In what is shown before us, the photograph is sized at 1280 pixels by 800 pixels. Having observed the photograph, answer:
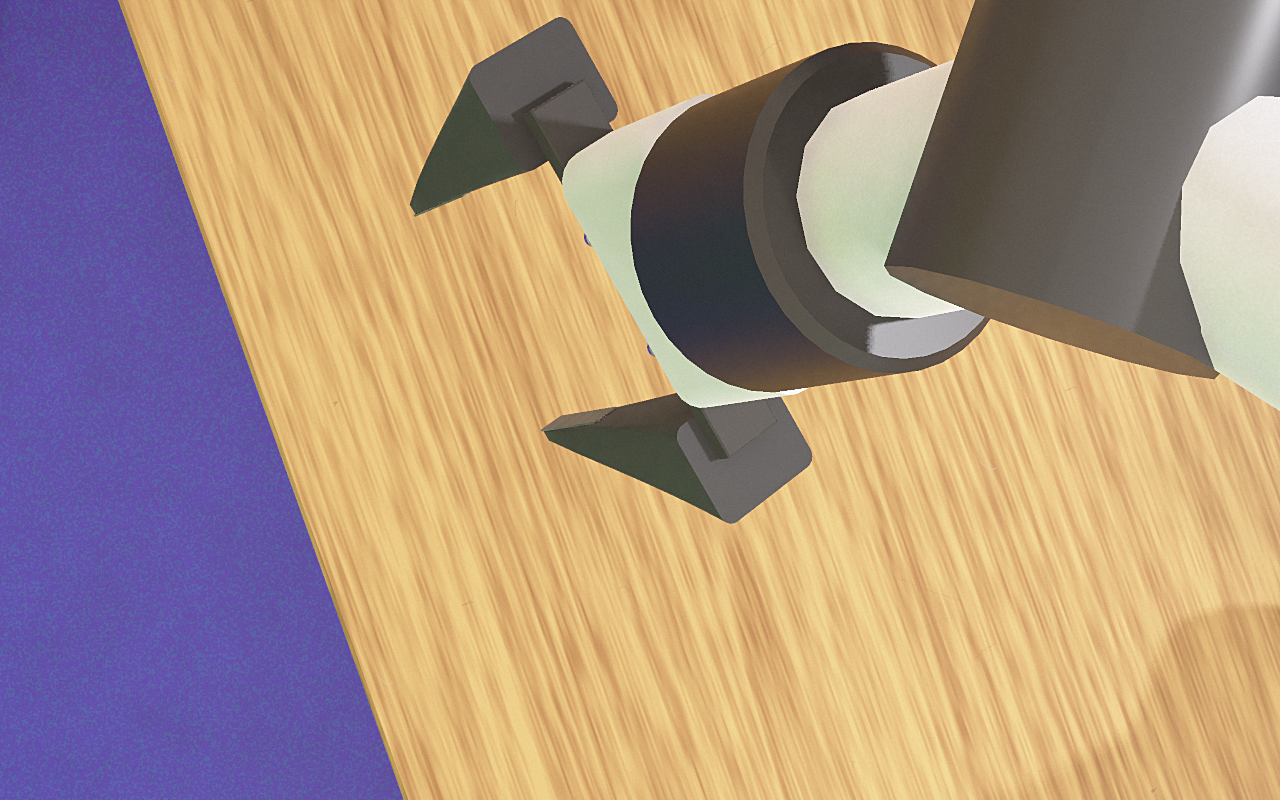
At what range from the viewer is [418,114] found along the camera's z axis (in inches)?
29.08

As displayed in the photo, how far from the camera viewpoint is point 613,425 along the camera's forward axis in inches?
23.19

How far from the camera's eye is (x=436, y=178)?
59.2cm

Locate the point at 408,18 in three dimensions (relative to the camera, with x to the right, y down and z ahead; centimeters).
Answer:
(-8.6, -14.1, 73.8)

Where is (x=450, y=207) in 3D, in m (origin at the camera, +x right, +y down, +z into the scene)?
(-0.070, -0.071, 0.739)

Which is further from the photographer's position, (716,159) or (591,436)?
(591,436)

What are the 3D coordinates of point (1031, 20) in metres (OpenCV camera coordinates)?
(0.070, -0.068, 0.360)

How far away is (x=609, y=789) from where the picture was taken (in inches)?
29.13

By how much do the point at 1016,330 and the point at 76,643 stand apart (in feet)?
3.032

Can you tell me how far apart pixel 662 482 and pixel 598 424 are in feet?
0.118

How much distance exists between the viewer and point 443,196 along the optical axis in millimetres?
595

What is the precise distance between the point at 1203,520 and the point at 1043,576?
0.063 meters

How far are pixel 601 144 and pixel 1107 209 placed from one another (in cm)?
18.7

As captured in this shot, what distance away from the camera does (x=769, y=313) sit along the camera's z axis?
43.4 centimetres

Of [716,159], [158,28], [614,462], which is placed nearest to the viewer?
[716,159]

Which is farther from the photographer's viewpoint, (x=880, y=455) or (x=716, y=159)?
(x=880, y=455)

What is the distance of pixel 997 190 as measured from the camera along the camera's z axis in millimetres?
355

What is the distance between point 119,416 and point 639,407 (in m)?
0.940

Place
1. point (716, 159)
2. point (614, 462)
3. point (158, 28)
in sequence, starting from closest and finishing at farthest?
point (716, 159) < point (614, 462) < point (158, 28)

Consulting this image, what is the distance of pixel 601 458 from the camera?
610 mm

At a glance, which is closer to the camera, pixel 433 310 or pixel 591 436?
pixel 591 436

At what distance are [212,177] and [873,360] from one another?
374 mm

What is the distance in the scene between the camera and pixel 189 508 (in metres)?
1.454
